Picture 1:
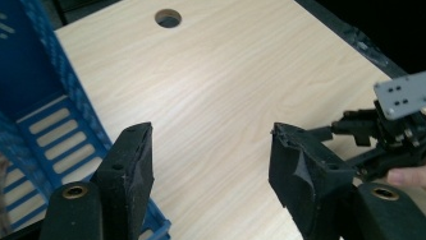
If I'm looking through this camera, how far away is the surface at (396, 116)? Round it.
0.32 m.
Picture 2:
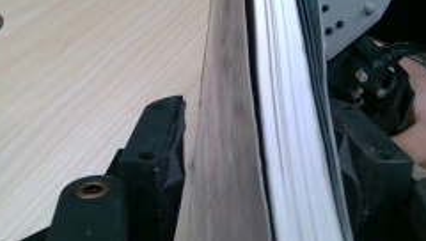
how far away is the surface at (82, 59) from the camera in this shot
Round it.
0.42 m.
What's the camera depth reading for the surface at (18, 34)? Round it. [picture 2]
0.43 m.
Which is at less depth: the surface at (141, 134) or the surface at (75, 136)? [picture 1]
The surface at (141, 134).
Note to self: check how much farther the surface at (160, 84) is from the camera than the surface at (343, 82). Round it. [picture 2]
0.16 m.
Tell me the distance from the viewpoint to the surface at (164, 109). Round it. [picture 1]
0.43 m.
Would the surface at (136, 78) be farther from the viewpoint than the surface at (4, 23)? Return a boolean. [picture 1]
True
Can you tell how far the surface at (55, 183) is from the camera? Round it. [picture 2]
0.33 m.
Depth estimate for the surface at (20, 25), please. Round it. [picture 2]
0.44 m.
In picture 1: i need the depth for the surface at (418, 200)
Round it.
0.43 m.
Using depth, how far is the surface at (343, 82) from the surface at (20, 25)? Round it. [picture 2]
0.38 m.
